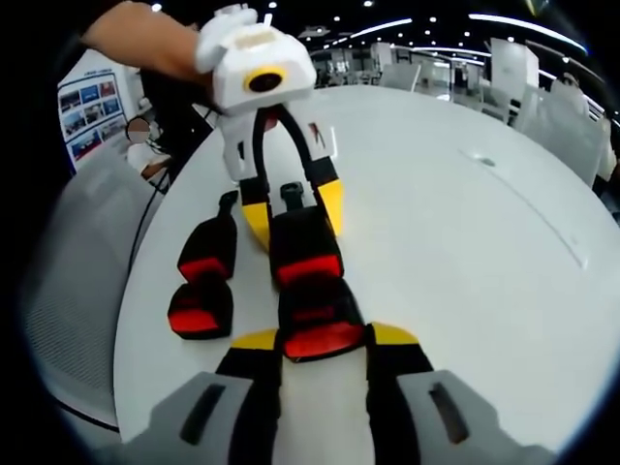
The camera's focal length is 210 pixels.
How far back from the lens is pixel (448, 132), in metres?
about 0.372 m
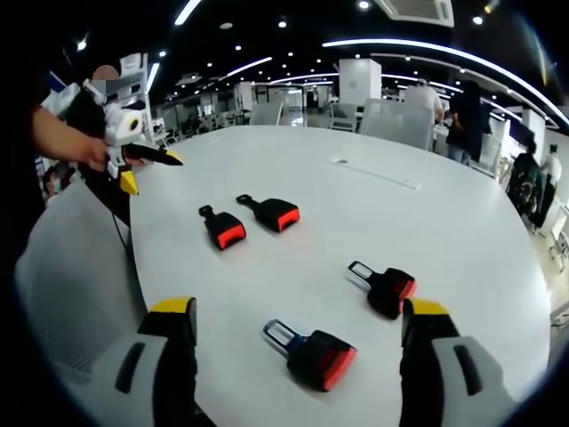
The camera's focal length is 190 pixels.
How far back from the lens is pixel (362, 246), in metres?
about 0.268 m
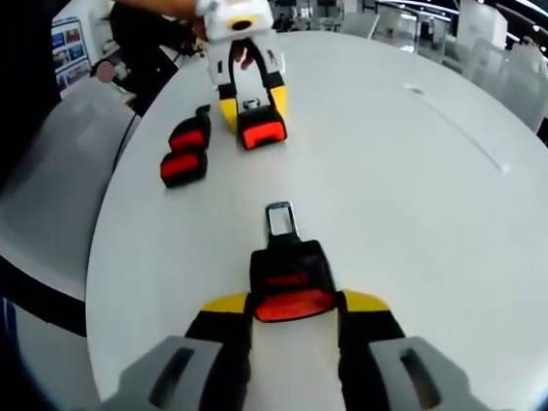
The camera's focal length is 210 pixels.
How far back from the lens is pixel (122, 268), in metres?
about 0.159 m
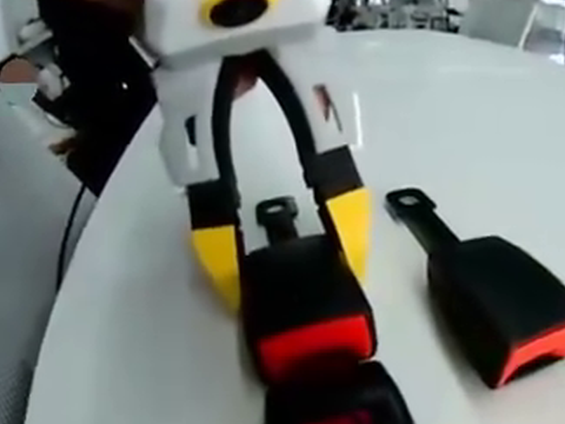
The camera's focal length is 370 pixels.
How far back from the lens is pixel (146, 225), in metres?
about 0.290 m
